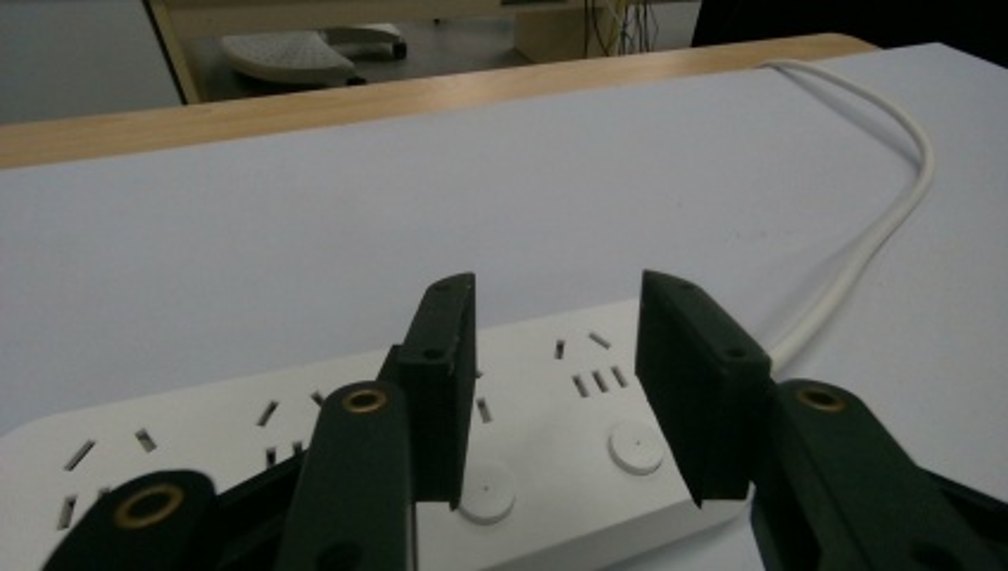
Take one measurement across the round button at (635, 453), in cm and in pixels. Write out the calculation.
True size ≈ 1.4 cm
Edge pixels: (635, 422), (635, 474)
Apparent size = 474 − 422 = 52 px
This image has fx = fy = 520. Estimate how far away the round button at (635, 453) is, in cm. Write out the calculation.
Distance from the camera = focal length × true size / apparent size = 520 × 1.4 / 52 = 14.0 cm
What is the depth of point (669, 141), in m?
0.32
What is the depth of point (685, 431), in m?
0.09
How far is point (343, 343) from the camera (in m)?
0.19
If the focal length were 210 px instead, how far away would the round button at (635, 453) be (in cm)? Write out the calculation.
Distance from the camera = focal length × true size / apparent size = 210 × 1.4 / 52 = 5.7 cm
